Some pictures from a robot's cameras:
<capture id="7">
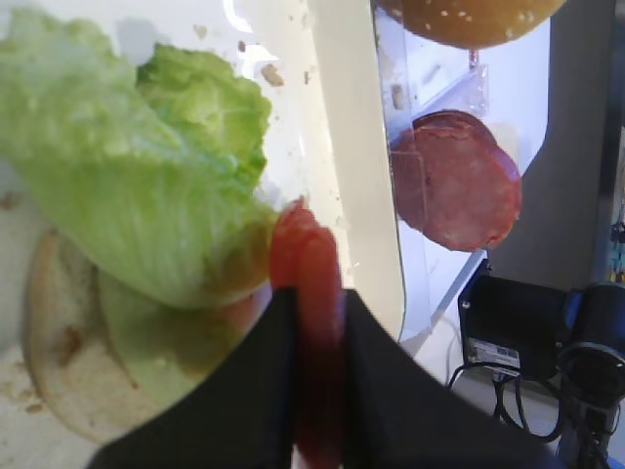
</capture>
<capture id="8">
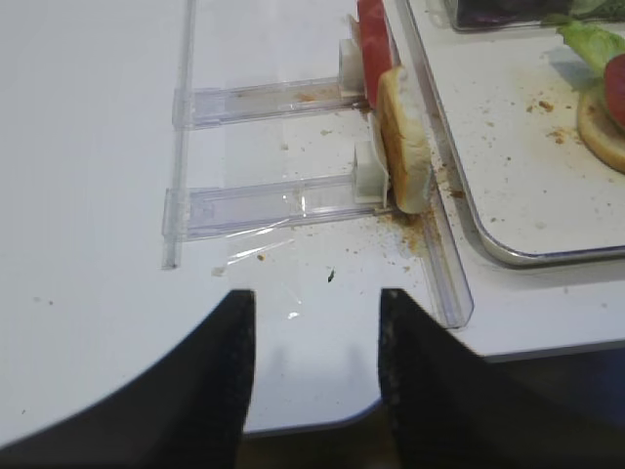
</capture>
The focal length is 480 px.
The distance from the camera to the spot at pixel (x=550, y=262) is 29.4cm.
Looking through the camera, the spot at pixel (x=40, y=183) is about 35.5cm away.
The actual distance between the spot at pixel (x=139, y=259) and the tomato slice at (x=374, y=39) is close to 21.3cm.
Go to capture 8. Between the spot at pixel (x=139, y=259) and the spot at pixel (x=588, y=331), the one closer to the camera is the spot at pixel (x=588, y=331).
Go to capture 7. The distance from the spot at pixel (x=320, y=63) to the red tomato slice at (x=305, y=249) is 12.2cm.
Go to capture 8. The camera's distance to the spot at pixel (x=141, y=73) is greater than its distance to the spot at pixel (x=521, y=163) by 8.0cm.
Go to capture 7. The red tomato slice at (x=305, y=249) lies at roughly 10.3cm from the camera.
